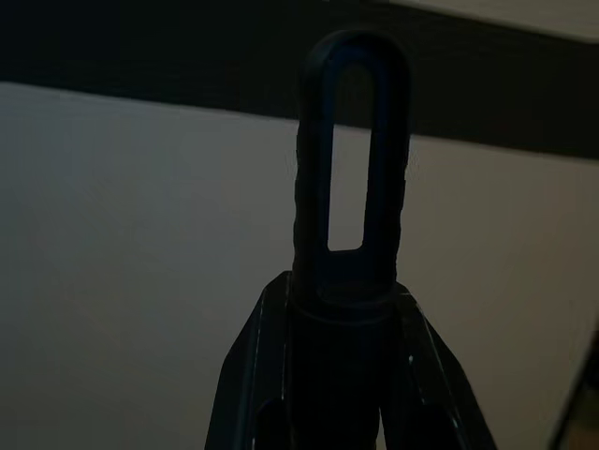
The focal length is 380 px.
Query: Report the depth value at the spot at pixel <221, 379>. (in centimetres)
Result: About 6.9 cm.
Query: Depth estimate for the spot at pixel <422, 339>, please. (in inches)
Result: About 3.0 in.
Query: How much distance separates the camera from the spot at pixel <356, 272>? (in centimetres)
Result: About 7.9 cm.
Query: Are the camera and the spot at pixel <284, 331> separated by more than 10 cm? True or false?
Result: False.
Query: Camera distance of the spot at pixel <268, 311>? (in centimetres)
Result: About 7.8 cm.
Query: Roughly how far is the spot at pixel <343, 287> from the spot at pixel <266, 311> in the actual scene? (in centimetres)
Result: About 1.7 cm.
